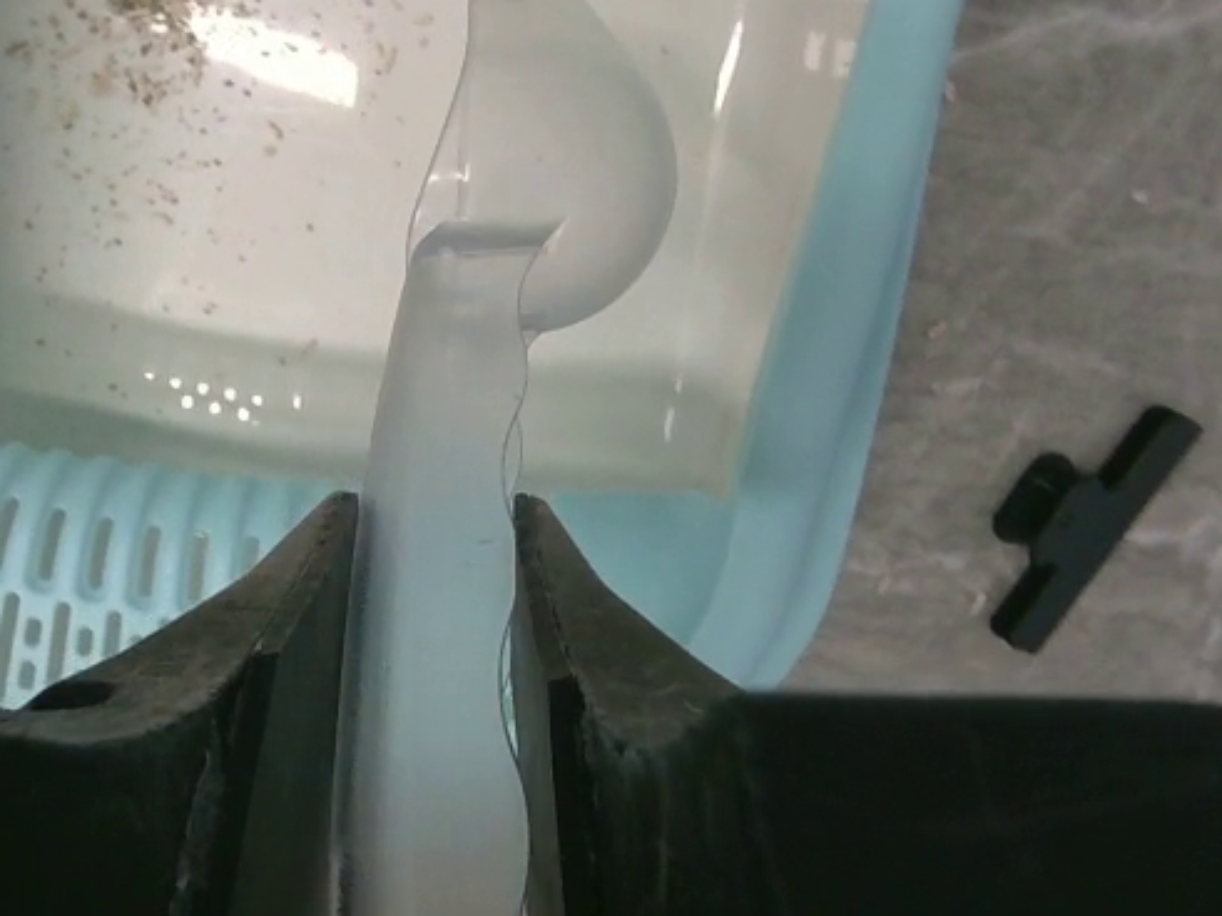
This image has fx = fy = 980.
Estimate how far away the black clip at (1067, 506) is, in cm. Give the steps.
Actual size ~ 4.3 cm
Opposite edges: (1023, 473), (1116, 543)
Apparent size = sqrt((1116 - 1023)**2 + (543 - 473)**2) = 116 px
Depth = focal length * actual size / apparent size = 980 * 4.3 / 116 = 36.3 cm
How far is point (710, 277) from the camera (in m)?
0.32
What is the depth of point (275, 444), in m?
0.35
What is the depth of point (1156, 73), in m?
0.32
